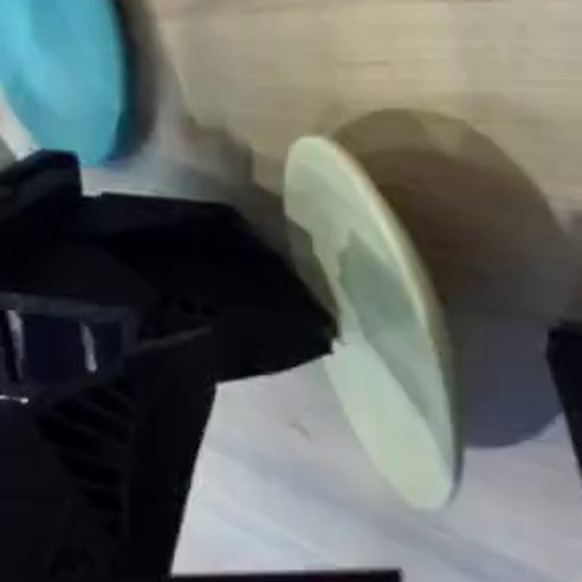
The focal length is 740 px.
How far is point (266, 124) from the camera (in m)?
0.26
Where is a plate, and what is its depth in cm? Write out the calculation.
Pixel: (380, 333)
Edges: (328, 138), (429, 508)
Size in the image = √((429 - 328)² + (508 - 138)²) = 384 px
True size ≈ 10.7 cm
Distance from the camera = focal length × true size / size in the image = 740 × 10.7 / 384 = 20.6 cm
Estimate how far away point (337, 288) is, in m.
0.24
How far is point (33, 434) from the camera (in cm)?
13.7
